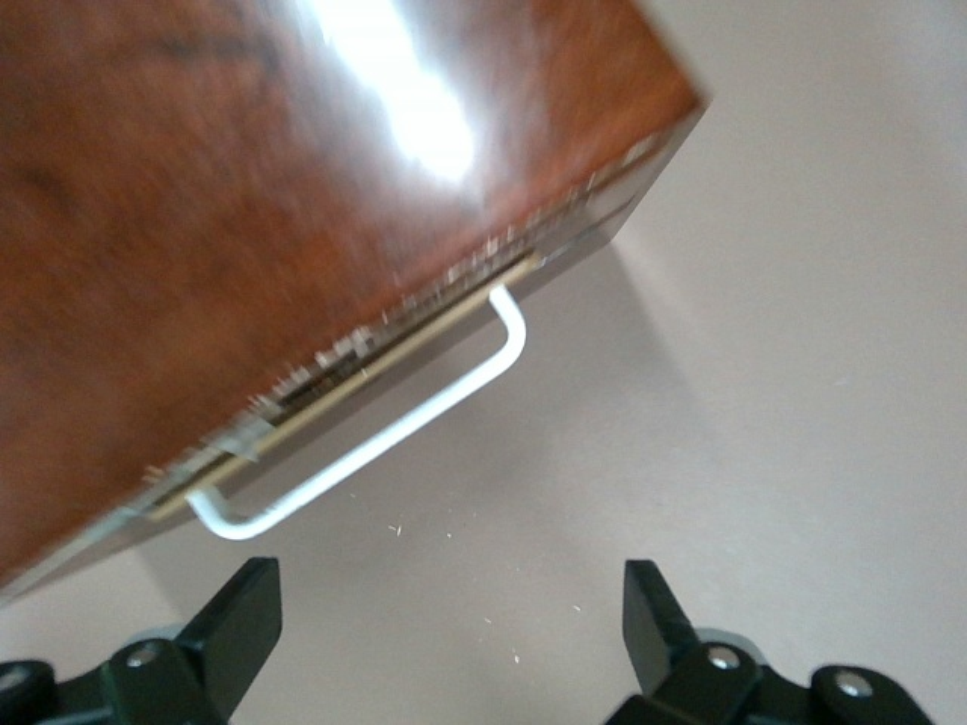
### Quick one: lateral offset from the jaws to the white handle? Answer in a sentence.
The left-right offset of the white handle with respect to the end effector is 110 millimeters to the left.

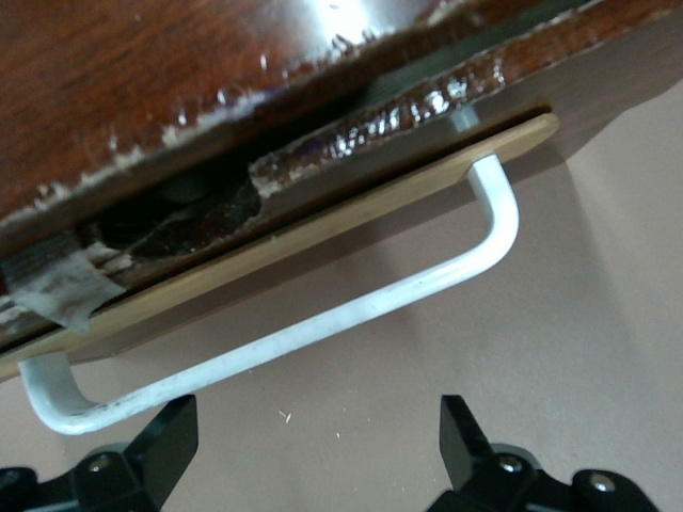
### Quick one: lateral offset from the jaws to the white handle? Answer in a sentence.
The left-right offset of the white handle with respect to the end effector is 84 millimeters to the left.

